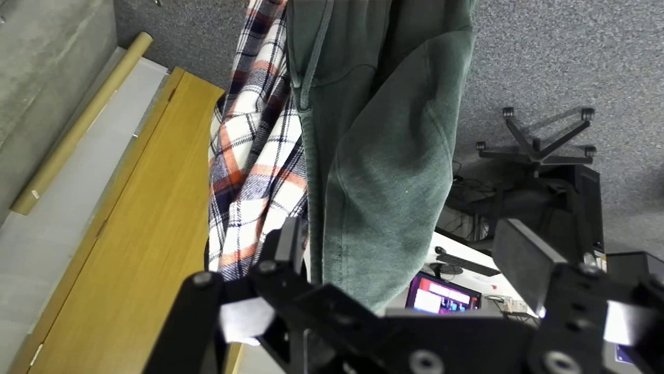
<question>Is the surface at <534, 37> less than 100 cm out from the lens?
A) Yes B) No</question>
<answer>B) No</answer>
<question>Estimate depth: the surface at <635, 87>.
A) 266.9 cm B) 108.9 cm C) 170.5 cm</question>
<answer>C) 170.5 cm</answer>
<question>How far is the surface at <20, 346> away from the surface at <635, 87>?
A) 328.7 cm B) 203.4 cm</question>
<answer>A) 328.7 cm</answer>
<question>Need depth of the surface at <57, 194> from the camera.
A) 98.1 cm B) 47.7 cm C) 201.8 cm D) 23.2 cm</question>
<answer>C) 201.8 cm</answer>
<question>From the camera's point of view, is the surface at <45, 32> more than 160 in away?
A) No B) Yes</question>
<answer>A) No</answer>
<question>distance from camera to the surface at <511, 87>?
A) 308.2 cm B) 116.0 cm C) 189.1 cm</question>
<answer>C) 189.1 cm</answer>
